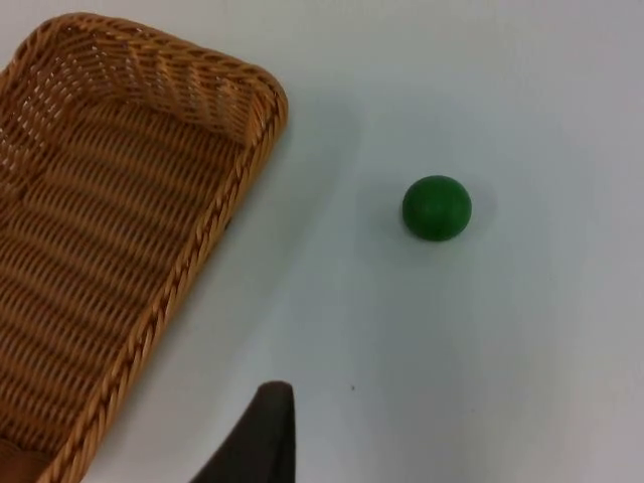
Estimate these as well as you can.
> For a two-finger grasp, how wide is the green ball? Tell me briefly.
Close to 44 mm.
